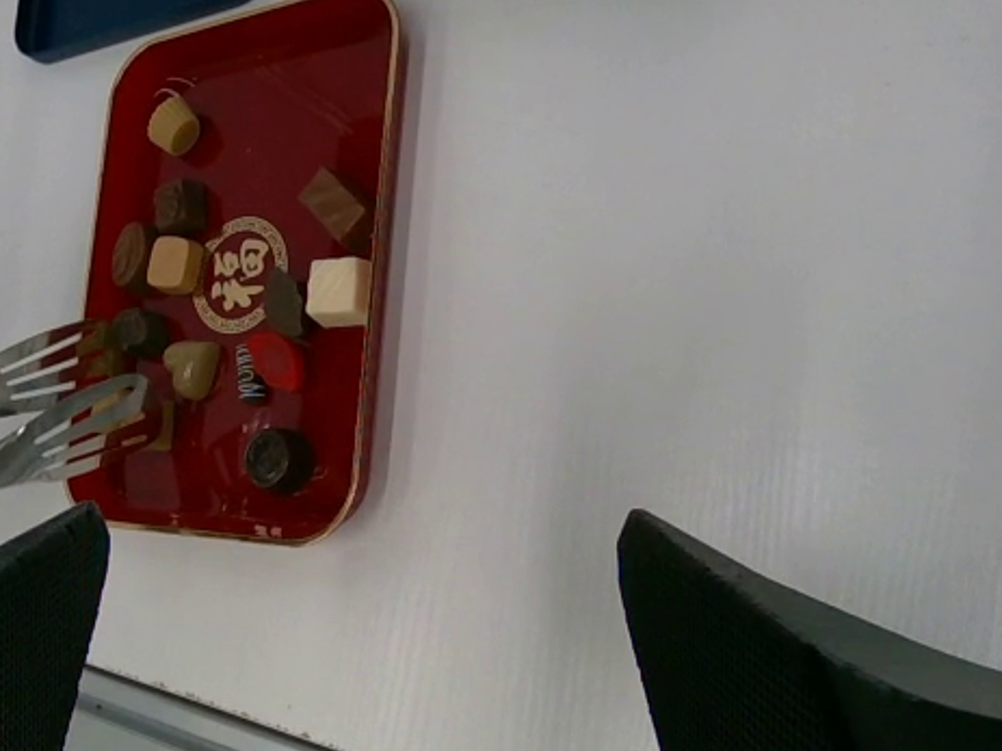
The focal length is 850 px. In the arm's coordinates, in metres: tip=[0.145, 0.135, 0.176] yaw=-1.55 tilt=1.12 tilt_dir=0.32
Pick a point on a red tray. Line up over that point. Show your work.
Red tray: at (293, 85)
Going straight down, the gripper lands at: (620, 554)
Error right in the image ~ -0.142 m
Error up in the image ~ 0.215 m
Image right, in the arm's axes = (cos(yaw), sin(yaw)) = (cos(-1.55), sin(-1.55)) = (0.021, -1.000)
Image up, in the arm's axes = (-sin(yaw), cos(yaw)) = (1.000, 0.021)
Move = error right * image right + error up * image up = -0.142 * (0.021, -1.000) + 0.215 * (1.000, 0.021) = (0.212, 0.147) m
Target = tip + move = (0.145, 0.135) + (0.212, 0.147) = (0.357, 0.282) m
Distance to move = sqrt(0.212**2 + 0.147**2) = 0.258 m
Lined up to begin with (within 0.02 m)? 0.258 >= 0.02, so no
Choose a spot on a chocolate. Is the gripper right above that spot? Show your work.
Chocolate: at (278, 459)
Going straight down, the gripper lands at: (620, 554)
Error right in the image ~ -0.134 m
Error up in the image ~ 0.038 m
Image right, in the arm's axes = (cos(yaw), sin(yaw)) = (cos(-1.55), sin(-1.55)) = (0.021, -1.000)
Image up, in the arm's axes = (-sin(yaw), cos(yaw)) = (1.000, 0.021)
Move = error right * image right + error up * image up = -0.134 * (0.021, -1.000) + 0.038 * (1.000, 0.021) = (0.035, 0.135) m
Target = tip + move = (0.145, 0.135) + (0.035, 0.135) = (0.180, 0.270) m
Distance to move = sqrt(0.035**2 + 0.135**2) = 0.139 m
Lined up (within 0.02 m)? 0.139 >= 0.02, so no
